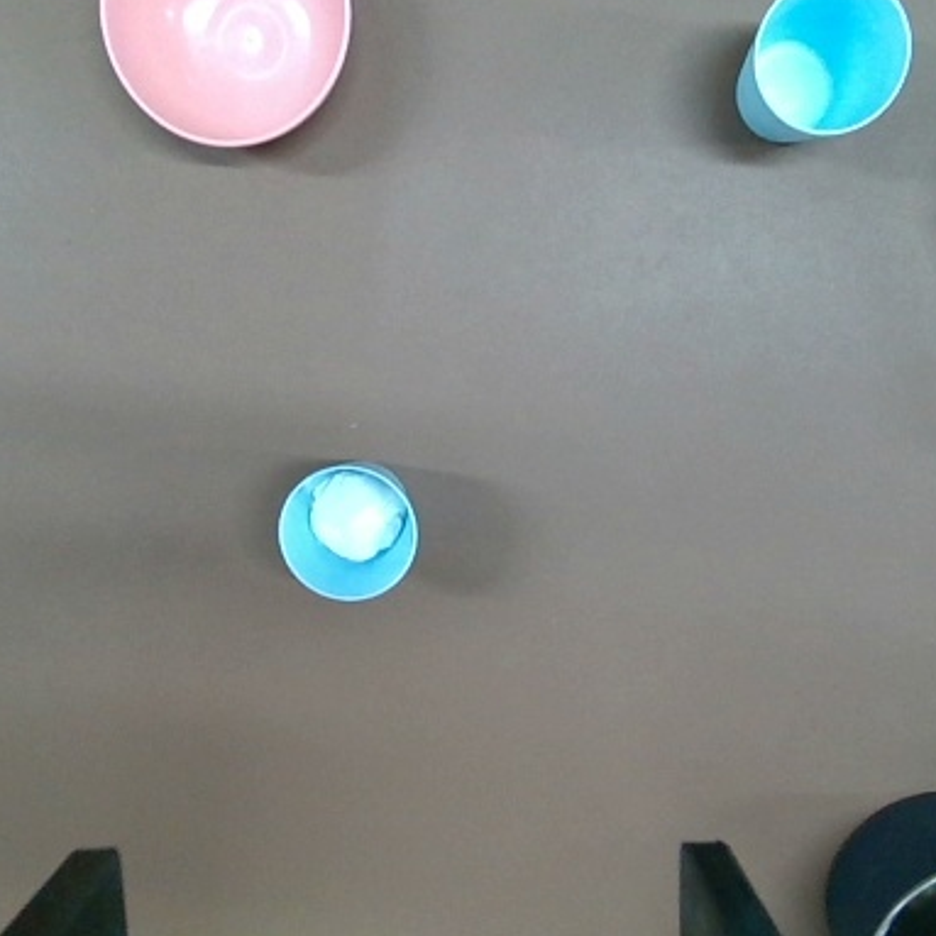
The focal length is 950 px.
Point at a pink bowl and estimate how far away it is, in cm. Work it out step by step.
Location: (226, 18)
Endpoints: (103, 34), (348, 34)
Apparent size = 348 − 103 = 245 px
True size ≈ 13.3 cm
Depth = focal length × true size ÷ apparent size = 950 × 13.3 ÷ 245 = 51.6 cm
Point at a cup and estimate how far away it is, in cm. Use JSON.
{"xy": [829, 62], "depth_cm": 52.8}
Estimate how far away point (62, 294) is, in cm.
58.2
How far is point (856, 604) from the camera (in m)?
0.598
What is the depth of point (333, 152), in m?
0.557
